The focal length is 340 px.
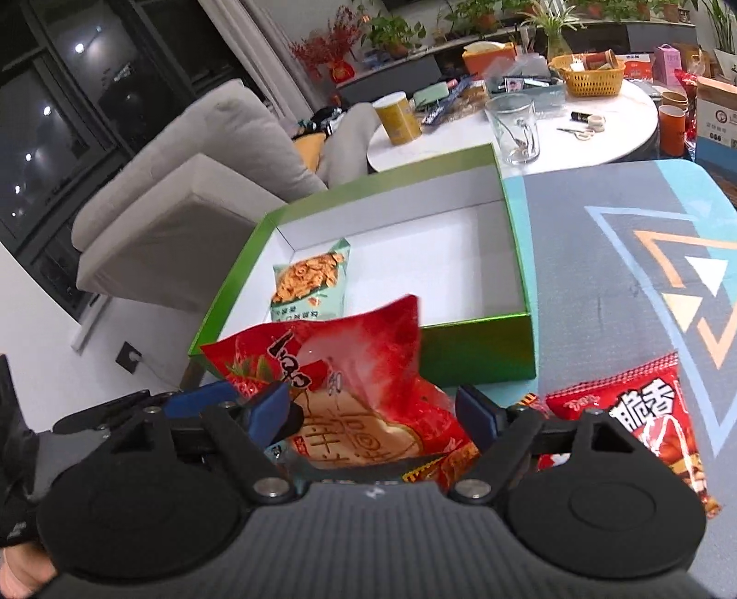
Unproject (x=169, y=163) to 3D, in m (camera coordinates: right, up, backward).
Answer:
(-0.323, 0.228, -0.443)

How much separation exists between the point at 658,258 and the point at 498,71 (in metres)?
0.68

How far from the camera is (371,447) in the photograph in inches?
5.43

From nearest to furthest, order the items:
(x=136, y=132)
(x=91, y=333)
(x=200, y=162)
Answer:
(x=200, y=162) → (x=91, y=333) → (x=136, y=132)

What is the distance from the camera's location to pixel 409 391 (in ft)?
0.45

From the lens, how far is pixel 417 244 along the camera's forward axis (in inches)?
13.23

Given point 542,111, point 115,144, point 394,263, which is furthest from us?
point 115,144

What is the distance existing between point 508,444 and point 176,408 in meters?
0.19

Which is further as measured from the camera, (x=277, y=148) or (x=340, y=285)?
(x=277, y=148)

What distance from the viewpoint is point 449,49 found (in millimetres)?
1624

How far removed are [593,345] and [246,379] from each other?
0.21 meters

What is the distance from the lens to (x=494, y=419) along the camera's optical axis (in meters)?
0.09

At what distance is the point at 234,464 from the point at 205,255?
56.0 cm

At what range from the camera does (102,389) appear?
82.6cm

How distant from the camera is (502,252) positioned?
28.0 cm

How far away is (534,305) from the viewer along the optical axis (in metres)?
0.23

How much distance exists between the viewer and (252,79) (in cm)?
178.0

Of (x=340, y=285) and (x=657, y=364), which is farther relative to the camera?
(x=340, y=285)

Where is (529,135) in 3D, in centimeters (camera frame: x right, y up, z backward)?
(25.1, 27.3, -45.7)

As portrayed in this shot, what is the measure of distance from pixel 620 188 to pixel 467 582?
0.36m

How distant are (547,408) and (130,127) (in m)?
1.76

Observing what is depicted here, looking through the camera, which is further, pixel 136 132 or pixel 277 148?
pixel 136 132

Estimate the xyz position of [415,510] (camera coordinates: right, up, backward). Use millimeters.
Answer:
(7, -34, -49)
